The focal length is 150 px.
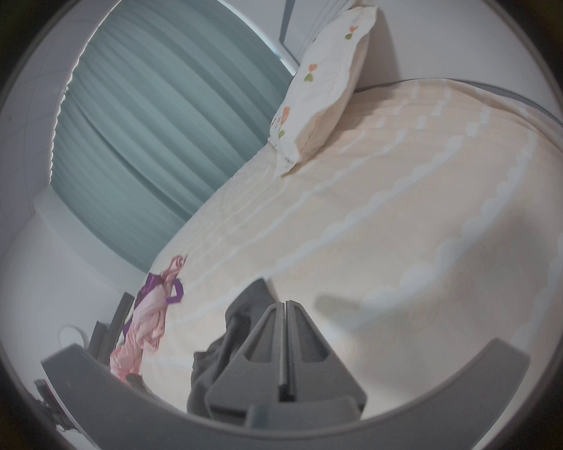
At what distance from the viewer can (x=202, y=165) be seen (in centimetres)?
118.1

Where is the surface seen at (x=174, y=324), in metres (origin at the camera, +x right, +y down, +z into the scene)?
(-0.212, 0.197, 0.230)

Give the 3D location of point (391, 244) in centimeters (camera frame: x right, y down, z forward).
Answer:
(8.1, 1.4, 9.6)

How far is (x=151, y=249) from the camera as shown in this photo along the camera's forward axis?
1.637 metres

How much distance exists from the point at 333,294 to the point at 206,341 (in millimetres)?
171

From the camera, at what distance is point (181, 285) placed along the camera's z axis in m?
0.320

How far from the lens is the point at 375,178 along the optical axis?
146 mm

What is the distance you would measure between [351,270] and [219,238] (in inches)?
11.79

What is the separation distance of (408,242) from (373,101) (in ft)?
1.223

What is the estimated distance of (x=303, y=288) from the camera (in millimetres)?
121

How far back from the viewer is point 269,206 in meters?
0.261

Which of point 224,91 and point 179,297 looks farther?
point 224,91

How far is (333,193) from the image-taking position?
6.83 inches

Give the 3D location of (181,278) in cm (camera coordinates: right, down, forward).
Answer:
(-26.9, 14.4, 35.6)

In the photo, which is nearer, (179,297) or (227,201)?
(179,297)

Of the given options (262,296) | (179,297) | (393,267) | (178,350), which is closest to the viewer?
(393,267)

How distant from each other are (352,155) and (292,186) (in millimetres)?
106

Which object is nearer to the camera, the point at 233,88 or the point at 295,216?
the point at 295,216

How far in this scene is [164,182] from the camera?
1.205m

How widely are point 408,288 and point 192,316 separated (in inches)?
11.32

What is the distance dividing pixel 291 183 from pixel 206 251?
255mm

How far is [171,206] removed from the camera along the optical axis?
136.3 cm

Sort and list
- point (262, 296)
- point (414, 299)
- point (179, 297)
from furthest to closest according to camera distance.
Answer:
point (179, 297)
point (262, 296)
point (414, 299)
